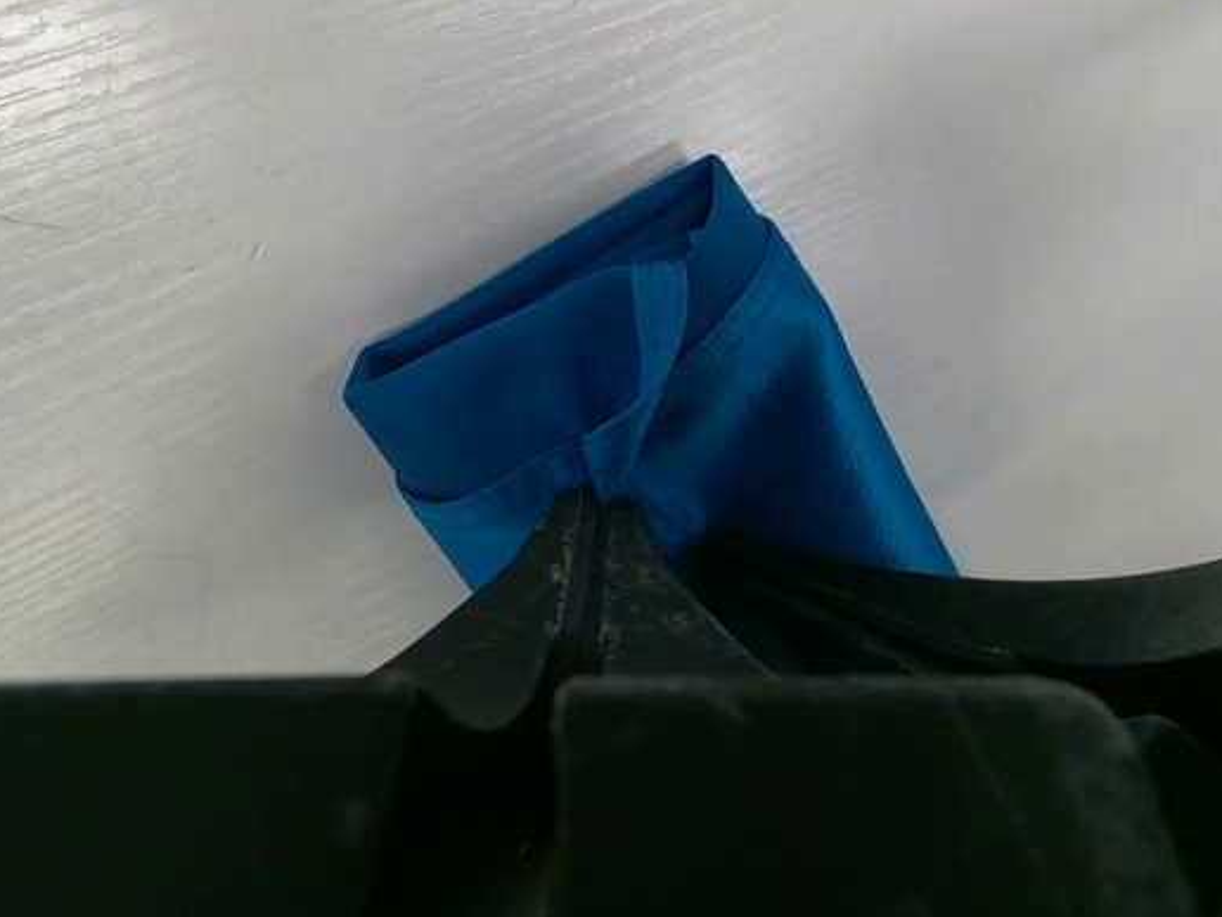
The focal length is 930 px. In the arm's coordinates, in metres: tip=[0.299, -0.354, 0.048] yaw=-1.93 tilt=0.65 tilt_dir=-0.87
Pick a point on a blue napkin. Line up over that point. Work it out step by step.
Blue napkin: pixel (659, 358)
Going straight down, the gripper lands at: (544, 437)
Gap right in the image ≈ 0.013 m
Gap up in the image ≈ 0.021 m
Image right, in the arm's axes = (cos(yaw), sin(yaw)) = (cos(-1.93), sin(-1.93)) = (-0.352, -0.936)
Image up, in the arm's axes = (-sin(yaw), cos(yaw)) = (0.936, -0.352)
Move = gap right × image right + gap up × image up = 0.013 × (-0.352, -0.936) + 0.021 × (0.936, -0.352) = (0.015, -0.020) m
New position = tip + move = (0.299, -0.354) + (0.015, -0.020) = (0.314, -0.374) m
Distance to move = √(0.015² + (-0.020)²) = 0.025 m
Lined up before moving (within 0.02 m)? 0.025 ≥ 0.02, so no
